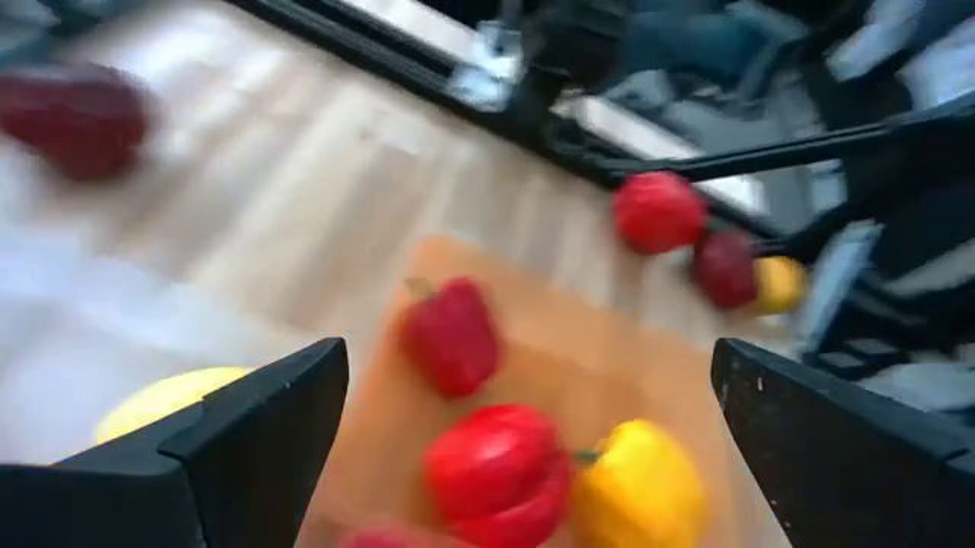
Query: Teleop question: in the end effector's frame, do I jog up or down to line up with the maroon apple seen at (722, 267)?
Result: down
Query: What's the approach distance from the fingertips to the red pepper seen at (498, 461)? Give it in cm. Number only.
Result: 10.8
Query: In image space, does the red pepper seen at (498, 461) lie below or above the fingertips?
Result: below
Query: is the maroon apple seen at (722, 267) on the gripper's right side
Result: yes
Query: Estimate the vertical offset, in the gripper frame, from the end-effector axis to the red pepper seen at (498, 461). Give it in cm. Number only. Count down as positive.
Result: 11.9
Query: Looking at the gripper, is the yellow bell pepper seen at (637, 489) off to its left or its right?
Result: right
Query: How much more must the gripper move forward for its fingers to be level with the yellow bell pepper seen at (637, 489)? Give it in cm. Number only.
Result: 13.7
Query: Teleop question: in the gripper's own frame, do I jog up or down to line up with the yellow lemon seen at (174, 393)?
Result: down
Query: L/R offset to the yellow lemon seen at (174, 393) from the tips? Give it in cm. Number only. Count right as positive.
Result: -16.0
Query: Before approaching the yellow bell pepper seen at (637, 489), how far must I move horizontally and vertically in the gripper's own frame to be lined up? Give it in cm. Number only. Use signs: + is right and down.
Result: (7.7, 16.4)
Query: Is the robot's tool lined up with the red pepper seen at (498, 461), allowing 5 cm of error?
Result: no
